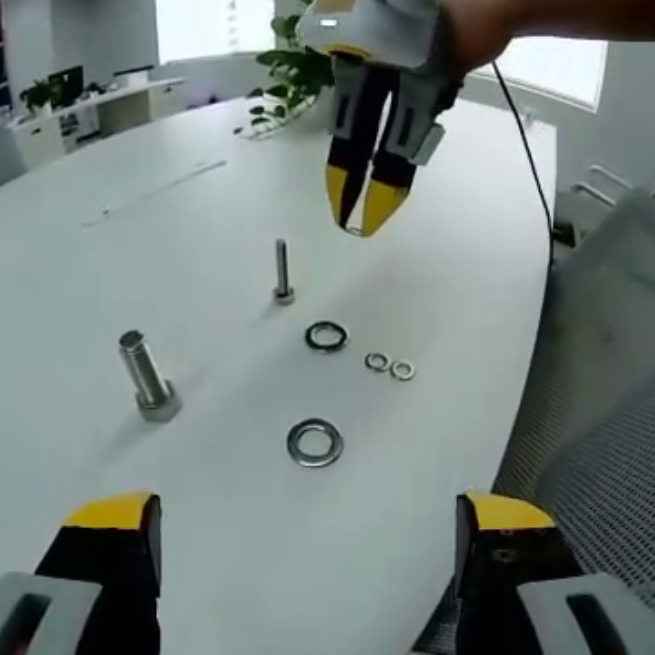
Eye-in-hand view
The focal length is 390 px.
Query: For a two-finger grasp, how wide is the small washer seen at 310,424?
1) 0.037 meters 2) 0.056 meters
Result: 1
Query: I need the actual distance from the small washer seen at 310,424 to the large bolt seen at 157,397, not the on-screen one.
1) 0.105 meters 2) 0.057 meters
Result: 1
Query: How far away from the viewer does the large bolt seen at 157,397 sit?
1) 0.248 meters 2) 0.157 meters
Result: 1
